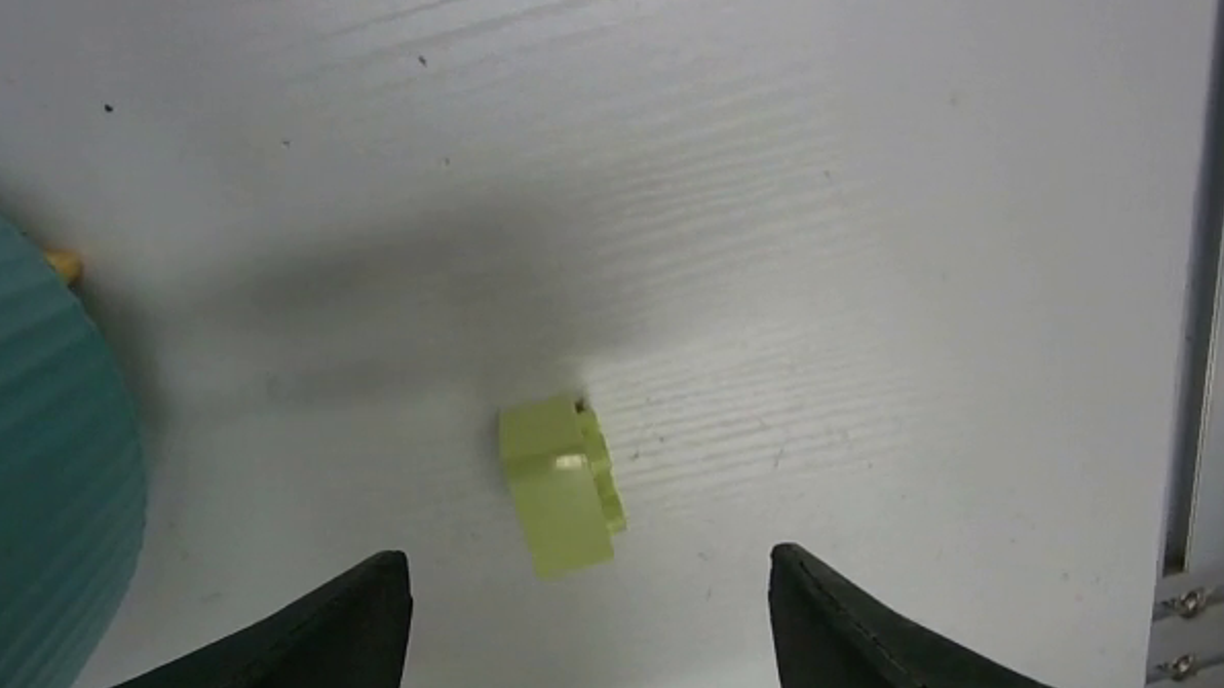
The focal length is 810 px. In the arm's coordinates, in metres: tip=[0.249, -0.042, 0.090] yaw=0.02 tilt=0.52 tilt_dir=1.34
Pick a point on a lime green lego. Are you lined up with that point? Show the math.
Lime green lego: pixel (553, 444)
Going straight down, the gripper lands at: (574, 494)
Error right in the picture: about -0.004 m
Error up in the picture: about 0.010 m
Picture right, in the arm's axes = (cos(yaw), sin(yaw)) = (cos(0.02), sin(0.02)) = (1.000, 0.020)
Picture up, in the arm's axes = (-sin(yaw), cos(yaw)) = (-0.020, 1.000)
Move = error right * picture right + error up * picture up = -0.004 * (1.000, 0.020) + 0.010 * (-0.020, 1.000) = (-0.004, 0.010) m
Goal = tip + move = (0.249, -0.042) + (-0.004, 0.010) = (0.245, -0.032) m
Length of the move = sqrt((-0.004)^2 + 0.010^2) = 0.011 m
Lined up (within 0.02 m)? 0.011 < 0.02, so yes
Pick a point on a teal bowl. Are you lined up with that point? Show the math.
Teal bowl: pixel (50, 454)
Going straight down, the gripper lands at: (574, 494)
Error right in the picture: about -0.087 m
Error up in the picture: about 0.027 m
Picture right, in the arm's axes = (cos(yaw), sin(yaw)) = (cos(0.02), sin(0.02)) = (1.000, 0.020)
Picture up, in the arm's axes = (-sin(yaw), cos(yaw)) = (-0.020, 1.000)
Move = error right * picture right + error up * picture up = -0.087 * (1.000, 0.020) + 0.027 * (-0.020, 1.000) = (-0.088, 0.025) m
Goal = tip + move = (0.249, -0.042) + (-0.088, 0.025) = (0.161, -0.017) m
Length of the move = sqrt((-0.088)^2 + 0.025^2) = 0.091 m
Lined up (within 0.02 m)? 0.091 >= 0.02, so no
